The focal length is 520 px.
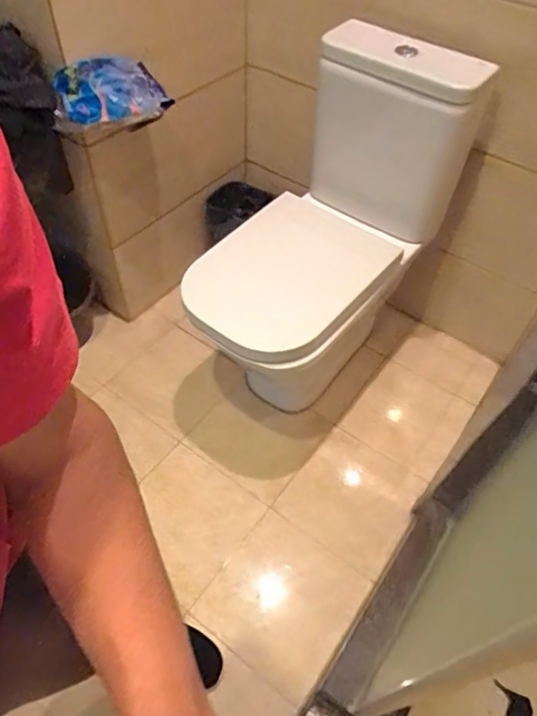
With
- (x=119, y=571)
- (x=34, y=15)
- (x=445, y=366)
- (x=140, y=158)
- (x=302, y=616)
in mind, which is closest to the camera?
(x=119, y=571)

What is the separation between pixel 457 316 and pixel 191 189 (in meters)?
0.673

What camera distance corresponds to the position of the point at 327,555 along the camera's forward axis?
102.4 centimetres

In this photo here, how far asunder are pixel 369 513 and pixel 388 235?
56.5cm

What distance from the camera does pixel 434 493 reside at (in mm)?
1024

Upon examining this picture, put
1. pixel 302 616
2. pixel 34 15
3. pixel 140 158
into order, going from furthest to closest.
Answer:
pixel 140 158
pixel 302 616
pixel 34 15

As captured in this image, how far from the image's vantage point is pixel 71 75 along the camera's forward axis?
0.896 meters

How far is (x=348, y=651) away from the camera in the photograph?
884 millimetres

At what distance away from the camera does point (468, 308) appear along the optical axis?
3.893 ft

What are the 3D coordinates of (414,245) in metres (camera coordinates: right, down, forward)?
(0.282, -0.216, 1.002)

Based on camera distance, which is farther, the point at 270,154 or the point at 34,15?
the point at 270,154

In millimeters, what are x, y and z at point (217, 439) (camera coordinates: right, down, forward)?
(-113, 178, 1142)

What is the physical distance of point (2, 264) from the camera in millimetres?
204

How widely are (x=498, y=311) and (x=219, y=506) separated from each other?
73.2 centimetres

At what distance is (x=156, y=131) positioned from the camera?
107.0cm

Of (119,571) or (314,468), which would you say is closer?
(119,571)

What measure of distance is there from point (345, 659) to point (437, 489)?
36.1cm

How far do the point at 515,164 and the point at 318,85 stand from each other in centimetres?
40.2

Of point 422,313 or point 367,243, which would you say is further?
point 422,313

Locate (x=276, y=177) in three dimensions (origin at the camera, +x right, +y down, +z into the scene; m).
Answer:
(0.021, -0.441, 1.267)

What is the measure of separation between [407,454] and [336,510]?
19.9 cm

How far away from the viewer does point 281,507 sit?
1071mm

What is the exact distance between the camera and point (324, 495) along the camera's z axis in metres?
1.098
